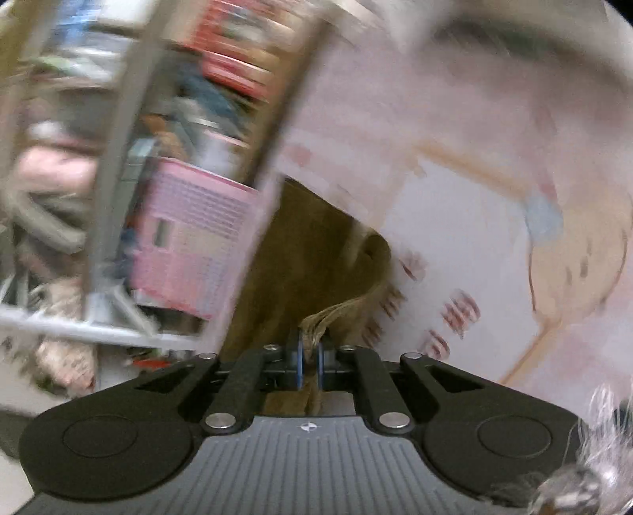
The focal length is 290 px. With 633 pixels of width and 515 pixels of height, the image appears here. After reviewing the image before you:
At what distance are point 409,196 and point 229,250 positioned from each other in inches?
16.67

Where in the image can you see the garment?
(316, 246)

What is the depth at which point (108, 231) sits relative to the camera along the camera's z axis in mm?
607

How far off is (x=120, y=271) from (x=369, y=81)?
0.69 meters

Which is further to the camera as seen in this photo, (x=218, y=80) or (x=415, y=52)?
(x=218, y=80)

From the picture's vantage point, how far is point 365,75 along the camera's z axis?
359 mm

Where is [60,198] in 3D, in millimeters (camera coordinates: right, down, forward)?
(-492, -131, 428)

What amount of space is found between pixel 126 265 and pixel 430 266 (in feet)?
2.26

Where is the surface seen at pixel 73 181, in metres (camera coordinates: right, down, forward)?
(-0.439, -0.156, 0.414)

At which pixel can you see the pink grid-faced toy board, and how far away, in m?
(190, 241), 0.595 m

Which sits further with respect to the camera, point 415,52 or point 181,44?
point 181,44

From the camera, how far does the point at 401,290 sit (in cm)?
26.8

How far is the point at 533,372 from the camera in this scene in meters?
0.15

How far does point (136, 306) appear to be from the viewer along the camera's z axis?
631 mm

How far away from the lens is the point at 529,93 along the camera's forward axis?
0.564ft

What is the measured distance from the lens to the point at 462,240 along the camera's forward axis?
22.4cm

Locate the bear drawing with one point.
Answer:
[573,258]

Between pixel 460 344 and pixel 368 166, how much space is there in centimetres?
22.4

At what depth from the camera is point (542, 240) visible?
166mm

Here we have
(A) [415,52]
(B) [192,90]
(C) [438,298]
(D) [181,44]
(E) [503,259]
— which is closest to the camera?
(E) [503,259]
